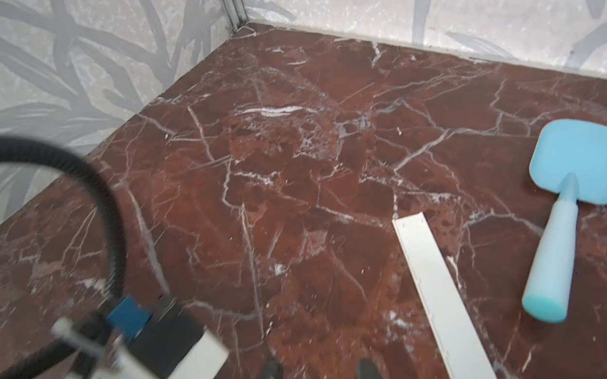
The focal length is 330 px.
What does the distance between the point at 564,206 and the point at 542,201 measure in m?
0.024

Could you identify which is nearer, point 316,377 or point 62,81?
point 316,377

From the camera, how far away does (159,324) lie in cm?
17.1

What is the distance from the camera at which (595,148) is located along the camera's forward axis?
0.288 meters

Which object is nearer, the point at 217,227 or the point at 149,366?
the point at 149,366

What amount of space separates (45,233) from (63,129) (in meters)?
0.200

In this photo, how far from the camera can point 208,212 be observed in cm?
37.3

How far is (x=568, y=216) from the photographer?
0.256 m

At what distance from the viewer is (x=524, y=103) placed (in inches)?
14.23

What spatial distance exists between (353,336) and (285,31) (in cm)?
50.7

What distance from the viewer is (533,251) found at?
0.264 metres

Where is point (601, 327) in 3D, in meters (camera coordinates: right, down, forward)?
(0.209, 0.090, 0.223)

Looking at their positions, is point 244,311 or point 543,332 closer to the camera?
point 543,332

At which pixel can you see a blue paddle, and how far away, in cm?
[577,174], 28.4 cm

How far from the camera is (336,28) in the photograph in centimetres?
58.5

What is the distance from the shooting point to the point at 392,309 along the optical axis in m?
0.264

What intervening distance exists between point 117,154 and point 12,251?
16.1cm

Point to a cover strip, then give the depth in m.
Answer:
(448, 316), 0.248 m

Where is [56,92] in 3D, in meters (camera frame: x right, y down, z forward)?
(-0.379, -0.140, 0.516)
